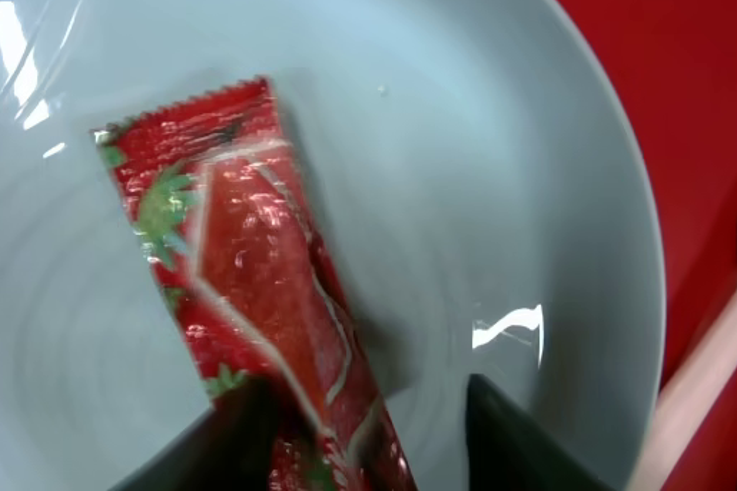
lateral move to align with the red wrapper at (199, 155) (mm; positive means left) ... +31
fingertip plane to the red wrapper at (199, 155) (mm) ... 14
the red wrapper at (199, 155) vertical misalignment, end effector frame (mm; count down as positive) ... -47
